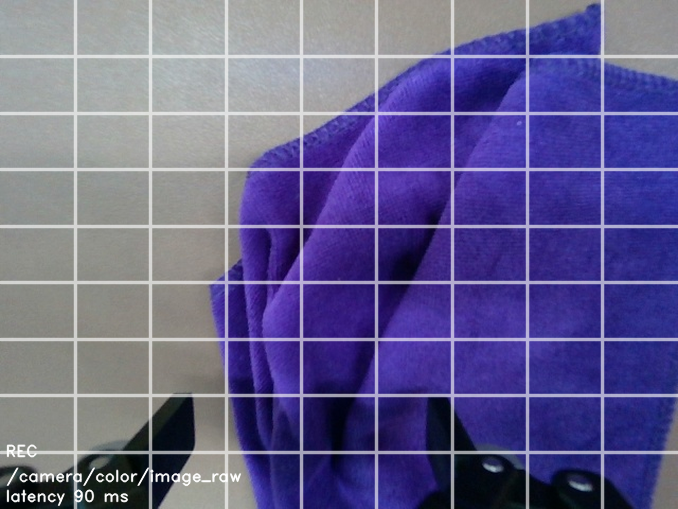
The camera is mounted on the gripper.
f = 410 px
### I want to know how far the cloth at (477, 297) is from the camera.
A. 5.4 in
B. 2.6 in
A

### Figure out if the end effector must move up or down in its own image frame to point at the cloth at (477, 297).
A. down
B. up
B

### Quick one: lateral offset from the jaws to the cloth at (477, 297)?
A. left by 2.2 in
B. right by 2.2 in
B

